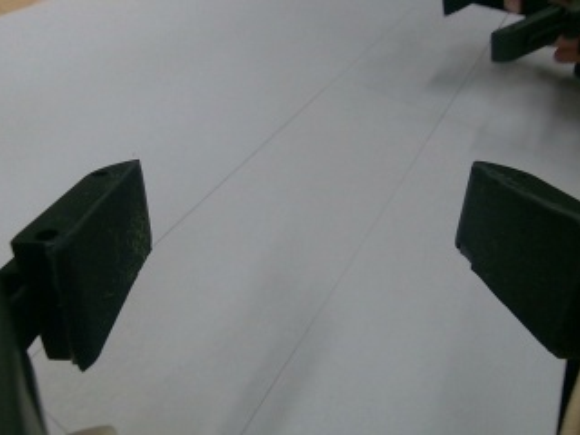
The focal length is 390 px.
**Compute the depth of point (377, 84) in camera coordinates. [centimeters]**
Somewhere near 34.2 centimeters.

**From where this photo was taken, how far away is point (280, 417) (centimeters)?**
Approximately 16.0 centimeters.

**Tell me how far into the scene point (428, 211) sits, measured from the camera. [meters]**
The camera is 0.248 meters from point (428, 211).

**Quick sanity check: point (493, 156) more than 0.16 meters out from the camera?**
yep

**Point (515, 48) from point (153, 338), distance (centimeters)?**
Roughly 28.2 centimeters in a straight line.

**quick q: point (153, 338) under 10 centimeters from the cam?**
nope

